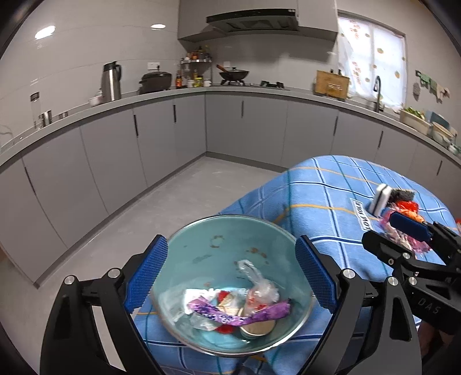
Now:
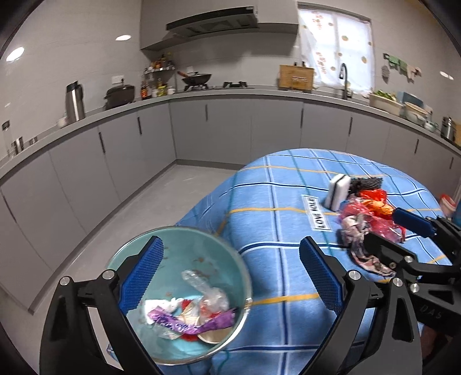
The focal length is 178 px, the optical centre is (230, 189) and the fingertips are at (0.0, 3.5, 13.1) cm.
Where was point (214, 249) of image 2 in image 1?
[275, 240]
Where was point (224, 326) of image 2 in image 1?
[277, 317]
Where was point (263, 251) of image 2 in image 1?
[327, 244]
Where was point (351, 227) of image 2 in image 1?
[393, 231]
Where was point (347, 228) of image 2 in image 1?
[390, 231]
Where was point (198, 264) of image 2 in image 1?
[249, 255]
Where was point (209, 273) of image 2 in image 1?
[258, 265]
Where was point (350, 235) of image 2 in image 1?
[393, 237]
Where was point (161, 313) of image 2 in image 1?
[203, 303]
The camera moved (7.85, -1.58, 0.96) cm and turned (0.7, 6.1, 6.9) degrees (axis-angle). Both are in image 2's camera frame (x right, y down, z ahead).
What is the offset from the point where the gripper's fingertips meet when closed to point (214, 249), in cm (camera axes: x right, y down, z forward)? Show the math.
Same point in image 1: (275, 240)
Lens distortion: too large to triangulate
Depth by eye ≈ 26.9 cm
Right of the camera ≈ -2.6 cm
Down from the camera ≈ 9.6 cm
From the fingertips = (right, down, depth) - fingertips = (-2.6, 9.6, 26.9) - (0.0, 3.5, 13.1) = (-2.6, 6.1, 13.8) cm
Would closing now pinch that exact spot? no
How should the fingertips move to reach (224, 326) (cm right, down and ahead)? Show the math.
Same point in image 1: (277, 317)
Lens distortion: too large to triangulate
Depth by eye ≈ 20.3 cm
Right of the camera ≈ -0.8 cm
Down from the camera ≈ 20.2 cm
From the fingertips = (right, down, depth) - fingertips = (-0.8, 20.2, 20.3) - (0.0, 3.5, 13.1) = (-0.8, 16.7, 7.2) cm
Would closing now pinch that exact spot? no
